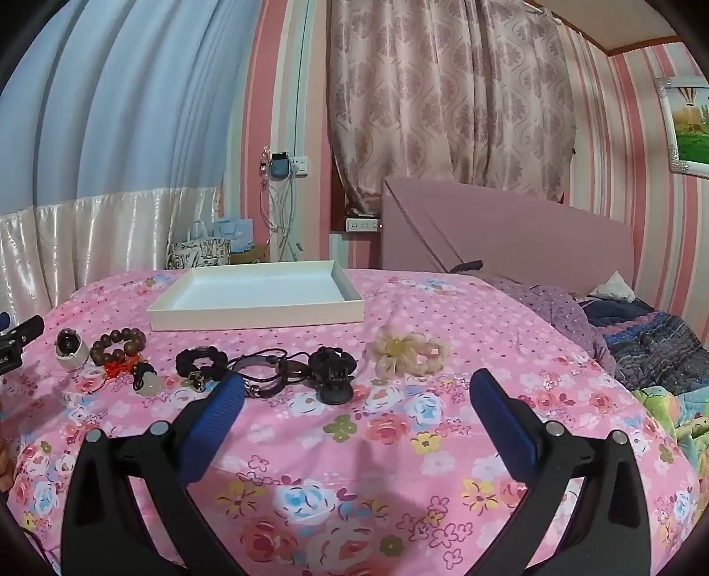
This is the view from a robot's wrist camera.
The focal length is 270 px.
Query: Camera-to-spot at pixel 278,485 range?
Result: The distance between the lens and the spot at pixel 278,485 is 0.126 m.
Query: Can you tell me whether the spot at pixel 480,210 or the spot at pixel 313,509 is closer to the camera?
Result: Between the spot at pixel 480,210 and the spot at pixel 313,509, the one more in the foreground is the spot at pixel 313,509.
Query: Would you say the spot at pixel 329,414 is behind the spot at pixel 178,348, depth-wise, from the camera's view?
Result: No
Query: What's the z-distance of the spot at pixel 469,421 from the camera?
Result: From the viewpoint of this photo, the spot at pixel 469,421 is 0.186 m away.
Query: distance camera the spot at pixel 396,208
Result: The camera is separated from the spot at pixel 396,208 by 1.030 m.
